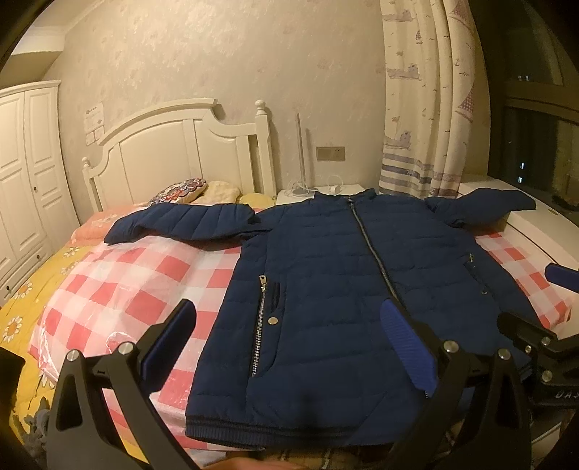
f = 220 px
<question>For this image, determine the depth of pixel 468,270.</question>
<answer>30.2 centimeters</answer>
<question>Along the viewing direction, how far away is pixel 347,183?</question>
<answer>134.7 centimeters</answer>
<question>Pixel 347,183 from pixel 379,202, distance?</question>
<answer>79.2 centimeters</answer>
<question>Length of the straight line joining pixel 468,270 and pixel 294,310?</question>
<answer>31.5 centimeters</answer>
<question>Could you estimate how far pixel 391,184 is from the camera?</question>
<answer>103.5 centimeters</answer>
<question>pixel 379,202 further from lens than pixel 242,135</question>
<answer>no</answer>
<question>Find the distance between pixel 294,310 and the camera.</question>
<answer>29.4 centimeters</answer>
